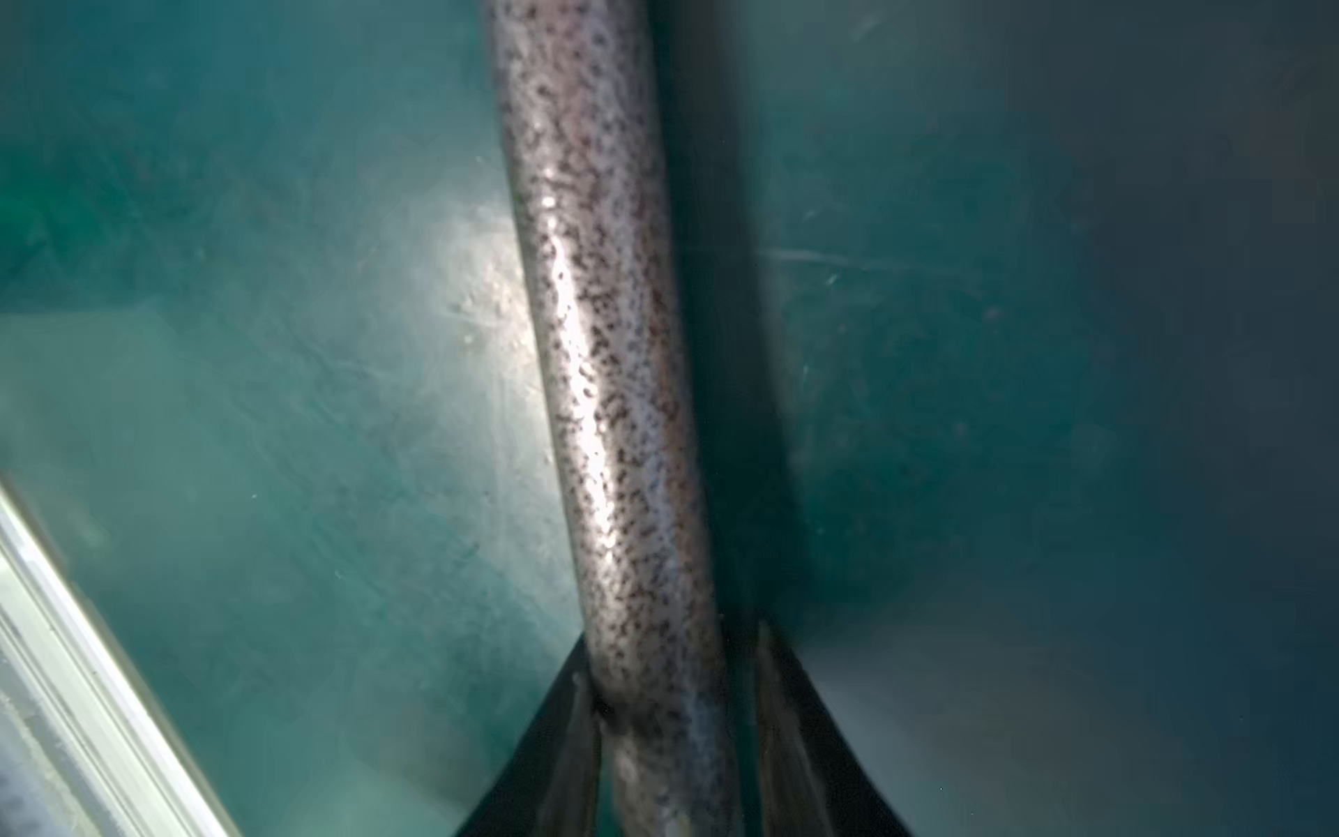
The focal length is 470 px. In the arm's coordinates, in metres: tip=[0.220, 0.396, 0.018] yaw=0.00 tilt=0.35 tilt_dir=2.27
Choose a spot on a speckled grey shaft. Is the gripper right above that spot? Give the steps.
Speckled grey shaft: at (569, 47)
Where the gripper would land: (669, 673)
Gap right in the picture ≈ -0.011 m
Gap up in the picture ≈ 0.100 m
Picture right, in the arm's axes = (cos(yaw), sin(yaw)) = (cos(0.00), sin(0.00)) = (1.000, 0.000)
Picture up, in the arm's axes = (-sin(yaw), cos(yaw)) = (0.000, 1.000)
Move = gap right · picture right + gap up · picture up = -0.011 · (1.000, 0.000) + 0.100 · (0.000, 1.000) = (-0.011, 0.100) m
Goal = tip + move = (0.220, 0.396) + (-0.011, 0.100) = (0.209, 0.496) m
Distance to move = √((-0.011)² + 0.100²) = 0.101 m
Lined up (within 0.02 m)? 0.101 ≥ 0.02, so no
